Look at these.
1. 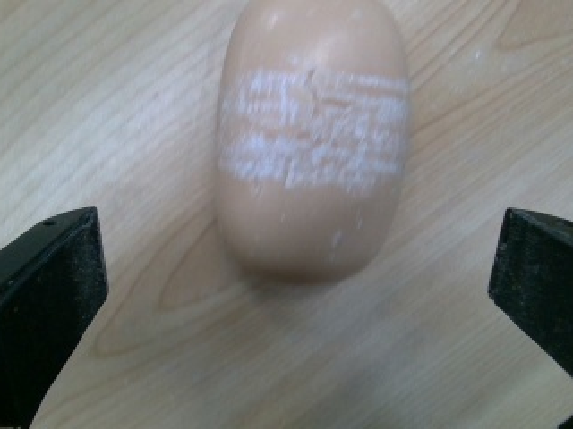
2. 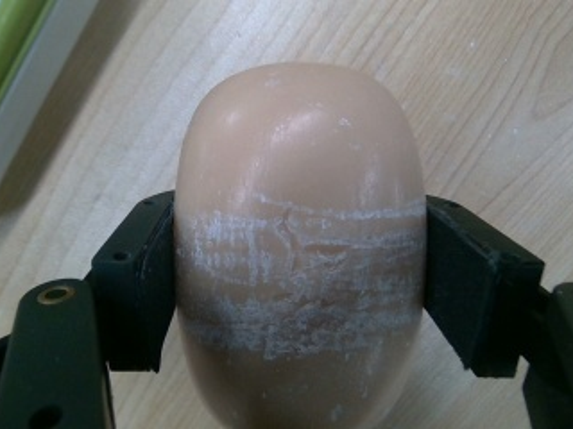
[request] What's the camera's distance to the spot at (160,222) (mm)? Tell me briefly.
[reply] Around 76 mm.
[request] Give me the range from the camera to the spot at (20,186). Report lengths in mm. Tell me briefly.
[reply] Maybe 135 mm.
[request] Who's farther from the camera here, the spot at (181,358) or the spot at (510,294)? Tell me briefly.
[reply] The spot at (181,358) is further away.
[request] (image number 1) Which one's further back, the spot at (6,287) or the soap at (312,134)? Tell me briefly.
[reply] The soap at (312,134) lies farther out.
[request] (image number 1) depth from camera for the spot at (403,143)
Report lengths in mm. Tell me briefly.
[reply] The depth is 116 mm.
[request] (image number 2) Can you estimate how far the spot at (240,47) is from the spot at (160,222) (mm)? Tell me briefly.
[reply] That's roughly 81 mm.
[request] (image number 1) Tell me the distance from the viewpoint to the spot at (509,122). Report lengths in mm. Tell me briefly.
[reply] Approximately 143 mm.
